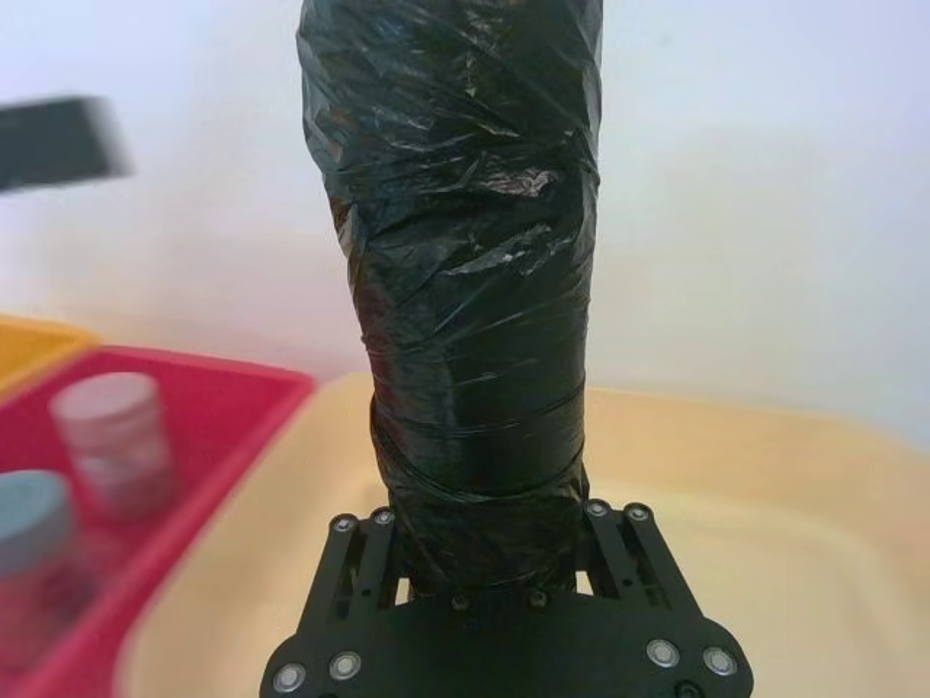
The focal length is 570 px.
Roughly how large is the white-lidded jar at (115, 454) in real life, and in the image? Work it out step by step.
True size ≈ 8.9 cm
Edge pixels: (100, 376), (128, 518)
Size in the image = √((128 - 100)² + (518 - 376)²) = 145 px
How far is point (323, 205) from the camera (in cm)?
39.6
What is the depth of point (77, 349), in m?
0.40
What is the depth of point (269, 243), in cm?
41.9
